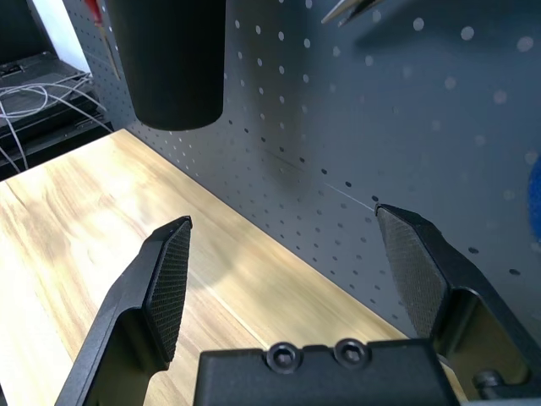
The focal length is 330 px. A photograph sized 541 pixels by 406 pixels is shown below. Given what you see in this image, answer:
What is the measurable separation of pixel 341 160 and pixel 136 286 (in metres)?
0.188

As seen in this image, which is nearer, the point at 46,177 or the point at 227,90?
the point at 227,90

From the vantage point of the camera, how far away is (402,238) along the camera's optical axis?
4.19 inches

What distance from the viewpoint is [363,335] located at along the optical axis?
12.08 inches

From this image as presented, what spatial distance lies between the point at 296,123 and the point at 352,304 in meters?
0.187

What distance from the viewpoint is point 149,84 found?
18.4cm

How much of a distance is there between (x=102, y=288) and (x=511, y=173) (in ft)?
1.181

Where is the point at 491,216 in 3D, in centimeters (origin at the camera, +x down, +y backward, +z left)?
(0.8, -18.5, -12.7)

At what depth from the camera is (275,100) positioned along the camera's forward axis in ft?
0.851

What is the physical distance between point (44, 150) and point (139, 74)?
2.109 feet

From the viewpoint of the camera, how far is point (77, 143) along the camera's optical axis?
0.725 meters

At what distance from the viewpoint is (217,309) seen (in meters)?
0.328

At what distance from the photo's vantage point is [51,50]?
1.069 meters

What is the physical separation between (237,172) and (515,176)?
0.822 feet

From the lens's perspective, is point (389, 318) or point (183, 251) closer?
point (183, 251)

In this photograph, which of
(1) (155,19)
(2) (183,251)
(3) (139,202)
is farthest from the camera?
(3) (139,202)

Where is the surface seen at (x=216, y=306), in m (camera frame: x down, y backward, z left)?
(0.104, -0.331, 0.049)

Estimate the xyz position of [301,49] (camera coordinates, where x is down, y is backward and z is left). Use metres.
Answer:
(-0.101, -0.217, -0.023)

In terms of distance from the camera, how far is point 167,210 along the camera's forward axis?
0.430m

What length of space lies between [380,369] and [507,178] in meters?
0.155

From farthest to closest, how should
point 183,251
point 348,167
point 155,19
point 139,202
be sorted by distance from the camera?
point 139,202
point 348,167
point 155,19
point 183,251

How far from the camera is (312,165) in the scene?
26.9cm

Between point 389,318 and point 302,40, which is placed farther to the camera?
point 389,318
